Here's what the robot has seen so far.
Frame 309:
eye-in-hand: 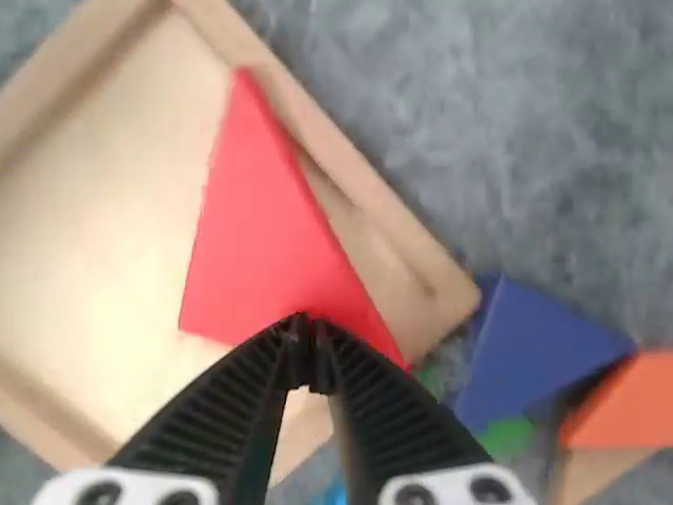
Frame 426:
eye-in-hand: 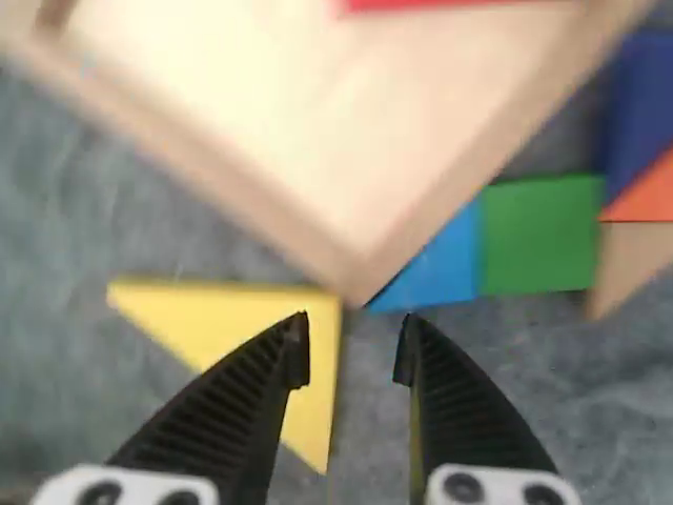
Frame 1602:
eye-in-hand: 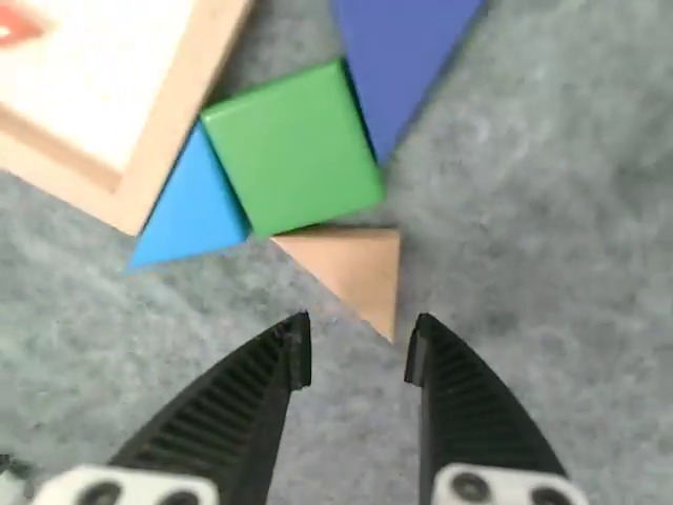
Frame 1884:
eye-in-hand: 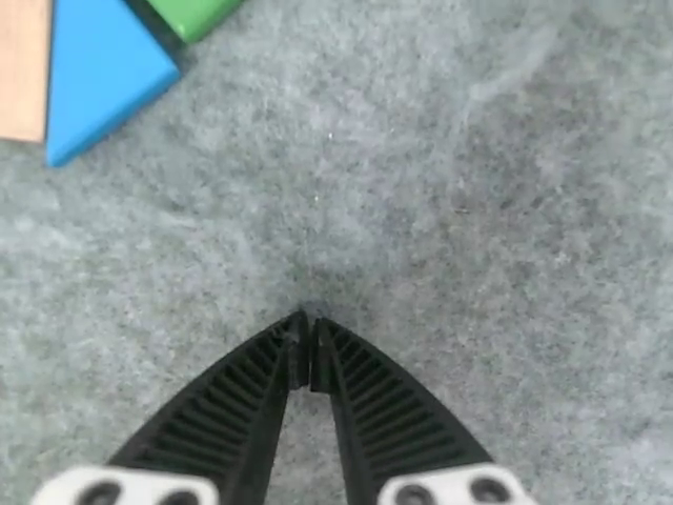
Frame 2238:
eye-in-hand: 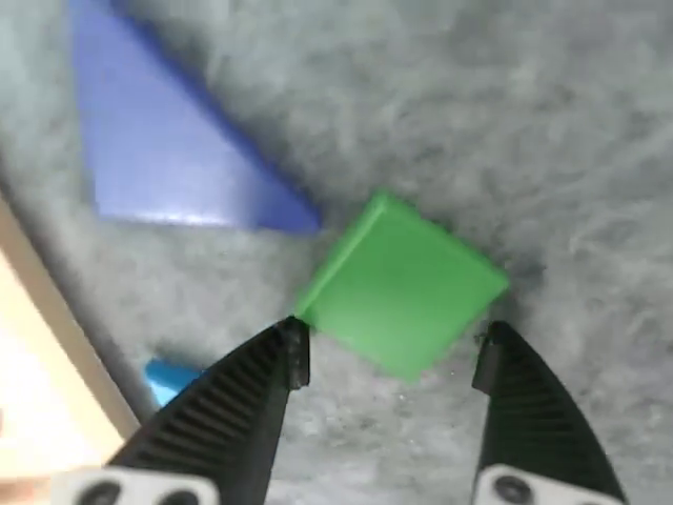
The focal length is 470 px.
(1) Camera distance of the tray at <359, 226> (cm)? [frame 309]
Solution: 13.0 centimeters
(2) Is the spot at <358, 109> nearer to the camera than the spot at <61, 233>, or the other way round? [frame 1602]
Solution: The spot at <358, 109>
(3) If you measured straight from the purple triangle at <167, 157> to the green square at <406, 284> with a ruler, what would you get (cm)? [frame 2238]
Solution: 5.7 centimeters
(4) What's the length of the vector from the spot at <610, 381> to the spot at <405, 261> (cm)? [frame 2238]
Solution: 6.7 centimeters
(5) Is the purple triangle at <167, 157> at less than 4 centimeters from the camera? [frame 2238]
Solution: No
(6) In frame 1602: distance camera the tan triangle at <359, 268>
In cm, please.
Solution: 13.0 centimeters
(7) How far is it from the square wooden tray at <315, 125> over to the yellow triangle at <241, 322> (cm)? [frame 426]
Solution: 6.3 centimeters
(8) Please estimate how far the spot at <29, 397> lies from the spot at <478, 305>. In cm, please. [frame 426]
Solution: 15.2 centimeters
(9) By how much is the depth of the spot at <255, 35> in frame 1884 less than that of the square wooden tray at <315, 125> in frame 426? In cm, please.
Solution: 2.5 centimeters
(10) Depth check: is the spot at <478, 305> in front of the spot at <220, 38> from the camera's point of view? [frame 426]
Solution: No
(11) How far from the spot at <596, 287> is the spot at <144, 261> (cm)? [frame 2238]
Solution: 10.8 centimeters
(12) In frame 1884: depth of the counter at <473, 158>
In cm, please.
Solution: 11.8 centimeters
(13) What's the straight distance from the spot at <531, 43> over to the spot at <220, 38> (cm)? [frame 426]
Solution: 8.4 centimeters
